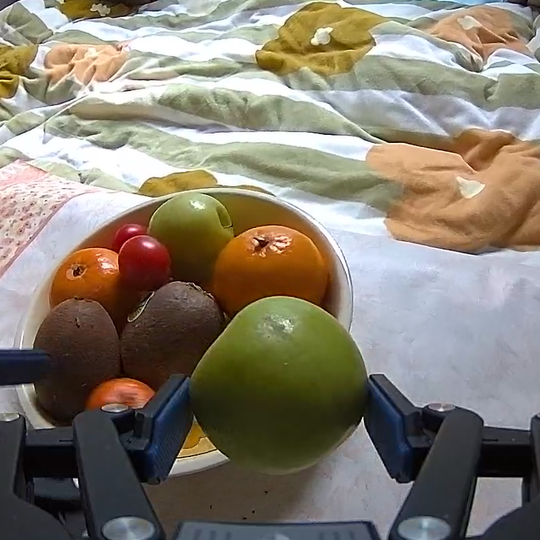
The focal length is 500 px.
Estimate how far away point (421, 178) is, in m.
0.62
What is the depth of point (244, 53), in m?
0.97
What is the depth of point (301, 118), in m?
0.78
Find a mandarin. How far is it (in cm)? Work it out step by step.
Location: (268, 260)
Edge pixels: (212, 275), (323, 260)
Apparent span = √((323 − 212)² + (275 − 260)²) = 112 px
Real span ≈ 6.1 cm
Depth = focal length × real span / apparent span = 500 × 6.1 / 112 = 27.2 cm
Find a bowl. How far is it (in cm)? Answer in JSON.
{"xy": [250, 208], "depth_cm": 33.1}
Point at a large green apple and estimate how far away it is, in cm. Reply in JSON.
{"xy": [280, 391], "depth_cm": 11.8}
